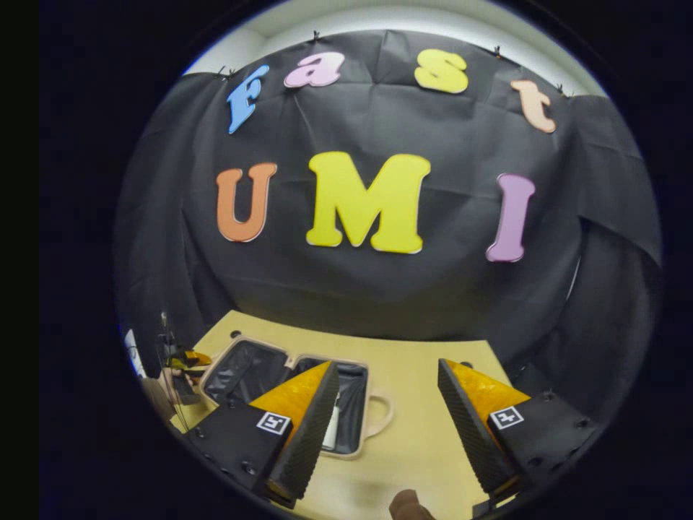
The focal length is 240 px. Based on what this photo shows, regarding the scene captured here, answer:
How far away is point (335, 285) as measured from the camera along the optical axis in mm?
748

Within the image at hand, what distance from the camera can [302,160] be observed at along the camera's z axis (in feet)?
2.23

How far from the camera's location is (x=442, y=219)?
60.6 cm

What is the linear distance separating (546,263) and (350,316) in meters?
0.75

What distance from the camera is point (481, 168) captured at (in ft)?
1.77

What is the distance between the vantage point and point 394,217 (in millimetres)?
642

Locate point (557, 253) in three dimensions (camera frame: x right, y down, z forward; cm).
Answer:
(76.0, -3.2, 56.1)

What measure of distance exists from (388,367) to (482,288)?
0.42 meters

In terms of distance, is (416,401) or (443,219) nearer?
(416,401)

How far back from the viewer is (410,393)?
0.52 meters

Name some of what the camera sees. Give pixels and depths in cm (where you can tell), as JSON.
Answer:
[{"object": "white skin care product", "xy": [332, 427]}, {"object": "tabletop", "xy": [414, 426], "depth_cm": 40.2}, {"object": "suitcase", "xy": [249, 368]}]

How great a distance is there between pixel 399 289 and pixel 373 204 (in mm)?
312

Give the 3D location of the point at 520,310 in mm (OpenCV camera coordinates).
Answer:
(635, 214, 642)

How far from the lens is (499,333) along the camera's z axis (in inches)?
27.06

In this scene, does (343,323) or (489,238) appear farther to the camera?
(343,323)

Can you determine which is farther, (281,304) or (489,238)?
(281,304)

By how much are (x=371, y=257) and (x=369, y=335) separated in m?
0.34

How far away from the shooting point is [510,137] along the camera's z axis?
48.2 centimetres
